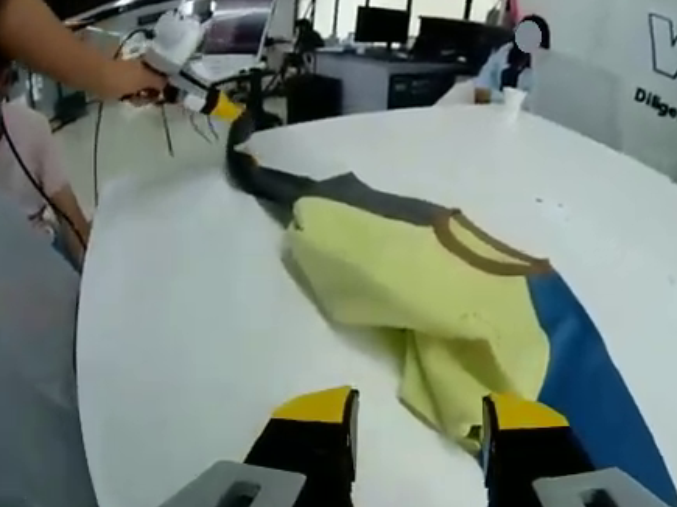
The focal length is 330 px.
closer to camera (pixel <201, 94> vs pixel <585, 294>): Pixel <585, 294>
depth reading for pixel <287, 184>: 0.424m
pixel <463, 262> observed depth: 0.301m
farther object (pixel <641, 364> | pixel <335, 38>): Pixel <335, 38>
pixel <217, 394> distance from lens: 0.207m
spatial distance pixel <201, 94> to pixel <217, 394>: 0.379m
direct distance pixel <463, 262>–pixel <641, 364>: 0.203m
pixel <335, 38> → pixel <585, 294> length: 5.331m
